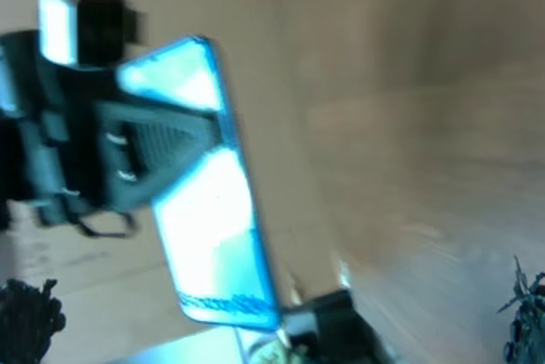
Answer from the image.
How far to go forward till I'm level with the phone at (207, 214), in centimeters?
About 15.4 centimeters, forward only.
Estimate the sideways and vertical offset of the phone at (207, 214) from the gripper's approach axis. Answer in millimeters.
You'd move 45 millimeters left and 83 millimeters down.
